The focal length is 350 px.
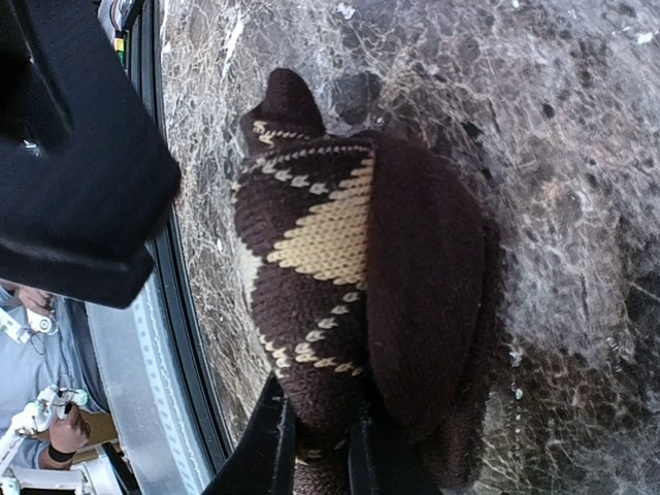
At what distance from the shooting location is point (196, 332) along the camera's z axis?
179 mm

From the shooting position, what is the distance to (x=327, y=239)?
6.2 centimetres

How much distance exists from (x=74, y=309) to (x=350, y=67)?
3.175ft

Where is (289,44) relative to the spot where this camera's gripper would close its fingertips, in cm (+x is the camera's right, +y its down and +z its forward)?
(-1.2, -9.9, 2.6)

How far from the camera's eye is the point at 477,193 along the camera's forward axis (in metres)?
0.069

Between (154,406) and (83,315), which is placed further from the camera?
(83,315)

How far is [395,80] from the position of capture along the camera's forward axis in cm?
8.0

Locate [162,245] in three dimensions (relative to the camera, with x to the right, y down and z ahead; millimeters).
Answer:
(-97, -2, 203)

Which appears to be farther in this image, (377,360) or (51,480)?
(51,480)

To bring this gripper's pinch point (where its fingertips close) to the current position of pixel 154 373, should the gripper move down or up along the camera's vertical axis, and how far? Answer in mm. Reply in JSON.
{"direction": "down", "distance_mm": 67}

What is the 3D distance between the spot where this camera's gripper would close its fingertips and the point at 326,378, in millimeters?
20

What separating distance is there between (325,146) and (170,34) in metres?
0.197

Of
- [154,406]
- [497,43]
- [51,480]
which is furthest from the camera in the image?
[51,480]

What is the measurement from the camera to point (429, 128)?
0.248 feet

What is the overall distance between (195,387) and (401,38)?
20.1 cm

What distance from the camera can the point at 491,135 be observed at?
0.215ft

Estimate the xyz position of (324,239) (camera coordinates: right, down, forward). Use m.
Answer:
(0.001, -0.002, 0.062)

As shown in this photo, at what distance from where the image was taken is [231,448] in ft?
0.549

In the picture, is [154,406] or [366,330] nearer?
[366,330]

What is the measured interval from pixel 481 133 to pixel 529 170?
0.013 meters

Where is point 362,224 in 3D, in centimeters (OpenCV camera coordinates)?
(0.8, -0.4, 6.3)

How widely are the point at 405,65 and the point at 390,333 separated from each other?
63mm

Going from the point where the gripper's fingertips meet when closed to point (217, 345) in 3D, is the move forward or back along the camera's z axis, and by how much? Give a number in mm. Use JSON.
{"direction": "forward", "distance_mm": 81}

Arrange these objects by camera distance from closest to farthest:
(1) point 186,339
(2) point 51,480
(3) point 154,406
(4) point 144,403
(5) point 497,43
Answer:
(5) point 497,43 → (1) point 186,339 → (3) point 154,406 → (4) point 144,403 → (2) point 51,480

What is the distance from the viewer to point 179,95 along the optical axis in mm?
174

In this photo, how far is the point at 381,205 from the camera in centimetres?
6.4

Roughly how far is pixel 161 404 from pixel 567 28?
30.9 cm
